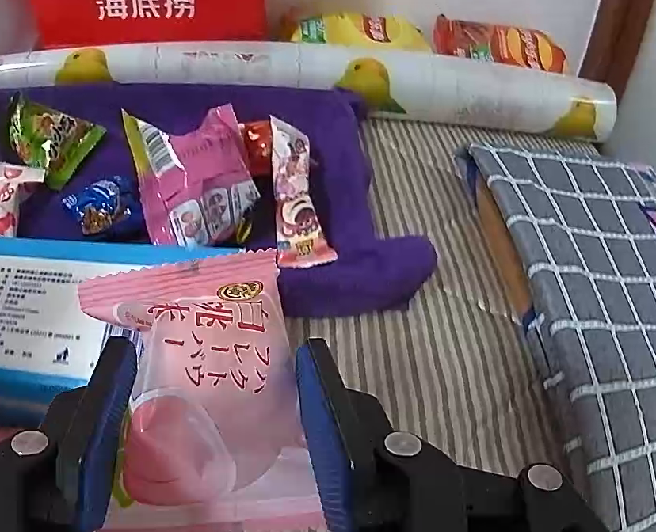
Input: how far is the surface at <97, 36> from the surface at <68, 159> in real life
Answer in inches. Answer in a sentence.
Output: Measured point to point, the surface at <68, 159> and the surface at <97, 36> are 5.9 inches apart.
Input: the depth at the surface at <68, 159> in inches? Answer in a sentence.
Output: By my estimate, the surface at <68, 159> is 13.3 inches from the camera.
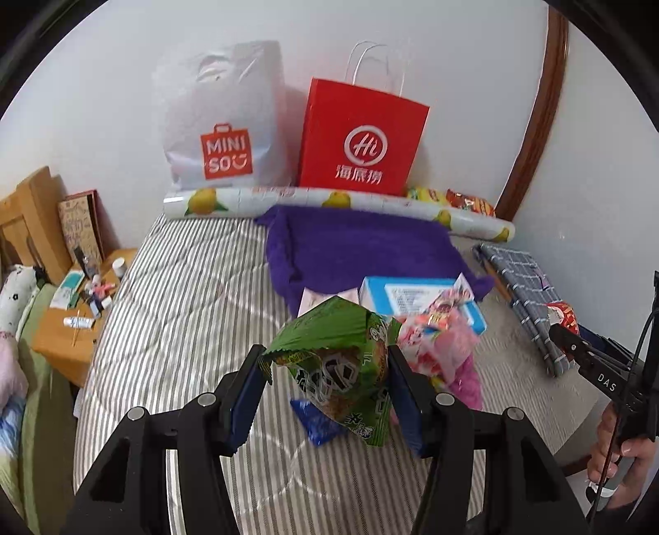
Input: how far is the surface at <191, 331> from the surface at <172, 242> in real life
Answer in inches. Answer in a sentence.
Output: Measured point to point, the surface at <172, 242> and the surface at <191, 331> are 7.6 inches apart.
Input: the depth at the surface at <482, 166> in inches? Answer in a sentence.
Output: By my estimate, the surface at <482, 166> is 23.8 inches from the camera.
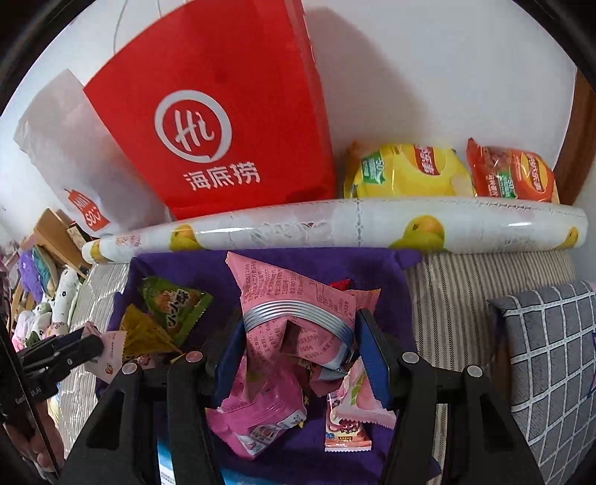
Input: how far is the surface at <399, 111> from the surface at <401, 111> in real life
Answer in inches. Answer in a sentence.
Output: Measured point to point, the surface at <401, 111> and the surface at <399, 111> are 0.1 inches apart.
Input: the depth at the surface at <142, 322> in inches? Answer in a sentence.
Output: By my estimate, the surface at <142, 322> is 6.6 inches from the camera.
